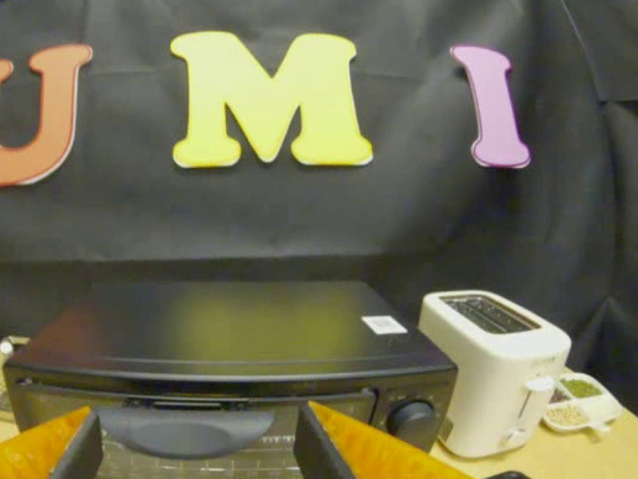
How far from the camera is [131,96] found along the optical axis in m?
0.601

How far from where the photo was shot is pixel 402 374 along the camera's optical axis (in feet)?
0.829

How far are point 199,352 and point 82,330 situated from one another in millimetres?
105

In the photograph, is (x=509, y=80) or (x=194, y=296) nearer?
(x=194, y=296)

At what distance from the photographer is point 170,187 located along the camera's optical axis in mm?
623

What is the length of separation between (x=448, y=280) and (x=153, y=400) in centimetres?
64.5

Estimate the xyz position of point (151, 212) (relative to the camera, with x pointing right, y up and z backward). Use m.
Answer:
(-0.269, 0.053, -0.615)

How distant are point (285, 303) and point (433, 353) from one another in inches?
6.11

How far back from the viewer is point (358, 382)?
0.246m

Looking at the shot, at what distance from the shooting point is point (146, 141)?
61.0 centimetres

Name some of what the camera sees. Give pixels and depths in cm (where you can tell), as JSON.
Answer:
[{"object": "white pop-up toaster", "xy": [493, 369], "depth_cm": 35.2}, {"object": "black toaster oven", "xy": [230, 352], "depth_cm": 26.1}, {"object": "curved handle", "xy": [186, 426]}]

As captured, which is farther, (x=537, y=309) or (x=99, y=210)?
(x=537, y=309)

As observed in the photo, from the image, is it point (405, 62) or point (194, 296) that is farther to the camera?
point (405, 62)

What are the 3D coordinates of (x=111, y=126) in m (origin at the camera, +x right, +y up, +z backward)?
(-0.335, 0.229, -0.594)

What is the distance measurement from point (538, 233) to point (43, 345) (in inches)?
35.79

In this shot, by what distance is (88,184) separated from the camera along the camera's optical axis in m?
0.586

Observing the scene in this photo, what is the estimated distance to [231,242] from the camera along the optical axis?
2.113 ft

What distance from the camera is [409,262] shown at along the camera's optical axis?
723 mm
